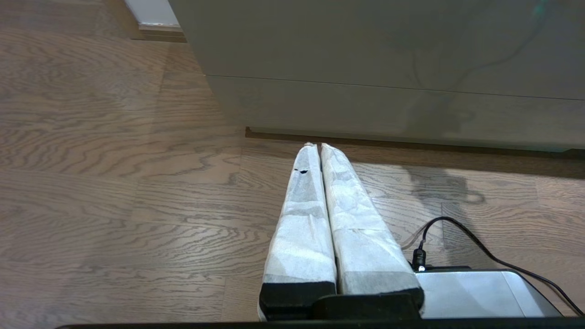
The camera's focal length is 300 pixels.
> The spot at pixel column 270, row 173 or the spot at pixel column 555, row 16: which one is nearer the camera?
spot at pixel column 555, row 16
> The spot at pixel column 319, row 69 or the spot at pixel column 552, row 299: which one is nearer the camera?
spot at pixel column 319, row 69
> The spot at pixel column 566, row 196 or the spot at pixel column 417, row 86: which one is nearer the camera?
spot at pixel column 417, row 86
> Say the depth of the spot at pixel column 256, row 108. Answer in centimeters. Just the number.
77.4
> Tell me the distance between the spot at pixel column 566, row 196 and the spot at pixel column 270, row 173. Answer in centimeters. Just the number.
92.7
